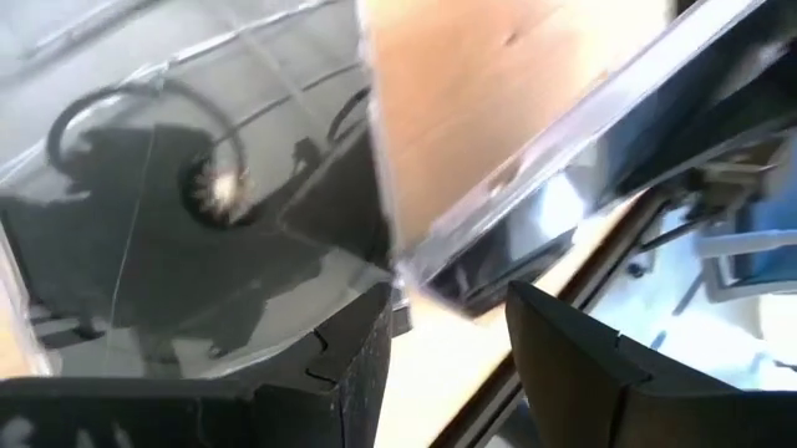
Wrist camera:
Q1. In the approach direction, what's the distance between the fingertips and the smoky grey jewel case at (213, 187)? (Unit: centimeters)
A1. about 4.2 centimeters

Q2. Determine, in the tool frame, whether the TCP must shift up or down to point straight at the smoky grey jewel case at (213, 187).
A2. up

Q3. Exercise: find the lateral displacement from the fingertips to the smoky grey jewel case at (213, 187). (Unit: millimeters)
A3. left 77 millimeters

